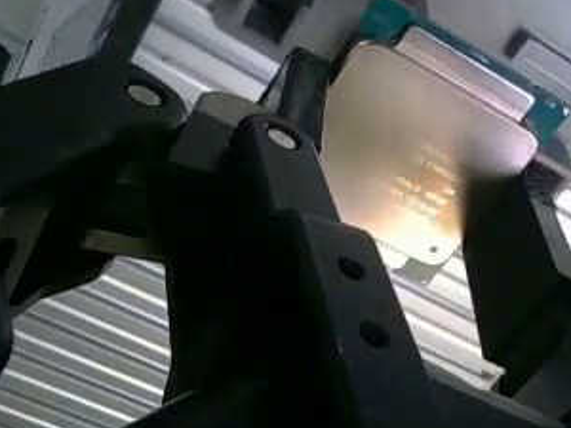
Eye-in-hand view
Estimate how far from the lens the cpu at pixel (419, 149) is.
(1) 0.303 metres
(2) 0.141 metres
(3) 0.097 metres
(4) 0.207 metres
(2)
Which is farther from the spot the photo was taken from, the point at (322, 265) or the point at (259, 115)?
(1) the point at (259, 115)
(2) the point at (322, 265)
(1)
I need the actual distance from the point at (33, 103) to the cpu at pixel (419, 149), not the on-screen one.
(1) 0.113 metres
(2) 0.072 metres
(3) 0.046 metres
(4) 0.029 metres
(2)
